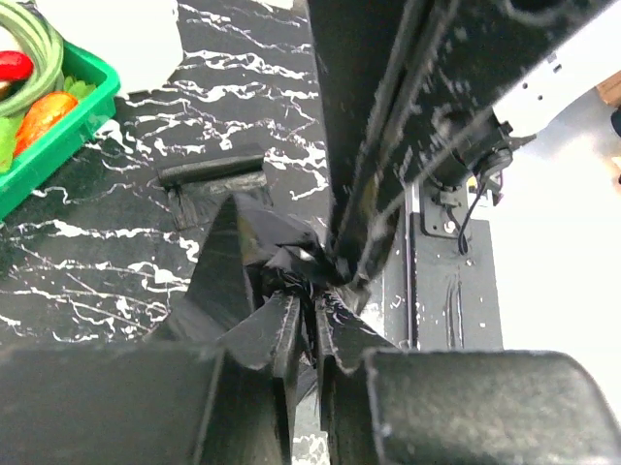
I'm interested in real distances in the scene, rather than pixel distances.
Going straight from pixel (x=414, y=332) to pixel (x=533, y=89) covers two hundred eighty-nine millimetres.
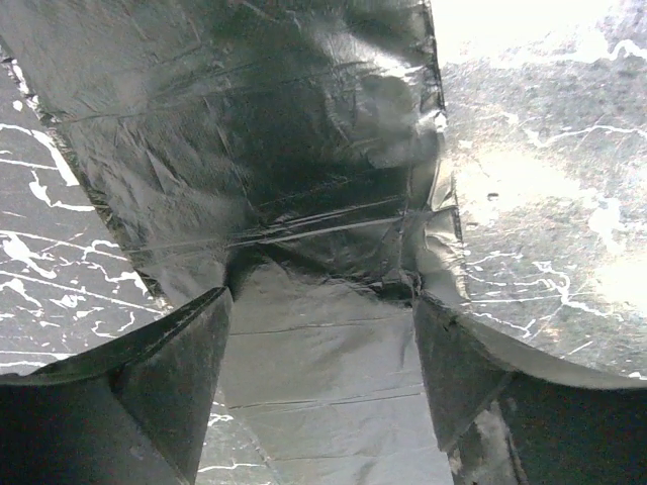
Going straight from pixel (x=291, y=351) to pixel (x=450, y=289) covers seventy millimetres.
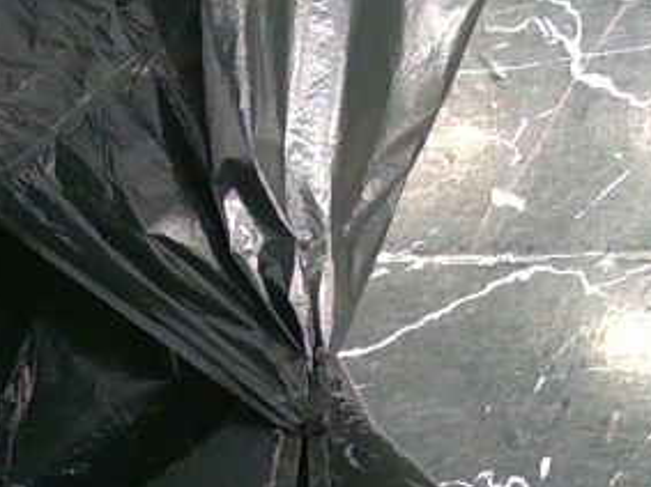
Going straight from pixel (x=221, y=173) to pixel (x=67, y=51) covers twenty-six millimetres.
